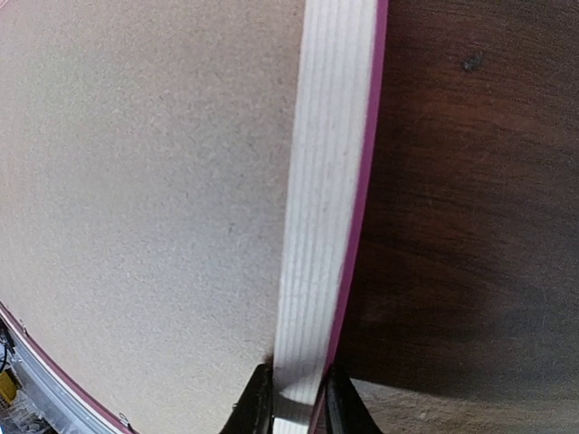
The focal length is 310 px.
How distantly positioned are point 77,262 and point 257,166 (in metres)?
0.127

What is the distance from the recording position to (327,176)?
0.064 m

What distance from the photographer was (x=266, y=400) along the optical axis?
0.082 meters

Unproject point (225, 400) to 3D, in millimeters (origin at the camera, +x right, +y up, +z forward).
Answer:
(-32, -85, 122)

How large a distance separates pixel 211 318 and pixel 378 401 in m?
0.069

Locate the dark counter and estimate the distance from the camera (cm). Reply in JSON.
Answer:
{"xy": [470, 226], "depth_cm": 6.9}

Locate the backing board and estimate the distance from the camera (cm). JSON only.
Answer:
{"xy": [145, 180], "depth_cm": 10.0}

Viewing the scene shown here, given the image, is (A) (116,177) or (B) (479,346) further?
(A) (116,177)

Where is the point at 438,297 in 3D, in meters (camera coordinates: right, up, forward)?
(0.040, -0.023, 0.077)

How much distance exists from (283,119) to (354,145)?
0.025 meters

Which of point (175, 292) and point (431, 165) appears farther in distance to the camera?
point (175, 292)

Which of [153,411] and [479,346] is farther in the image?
[153,411]

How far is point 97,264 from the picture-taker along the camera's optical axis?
128 mm

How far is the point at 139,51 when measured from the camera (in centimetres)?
8.6

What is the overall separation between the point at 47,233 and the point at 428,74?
0.671ft

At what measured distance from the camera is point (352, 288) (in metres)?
0.085

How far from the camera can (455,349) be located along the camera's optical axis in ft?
0.258

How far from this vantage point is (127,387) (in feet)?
0.535

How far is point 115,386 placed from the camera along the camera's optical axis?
172 mm
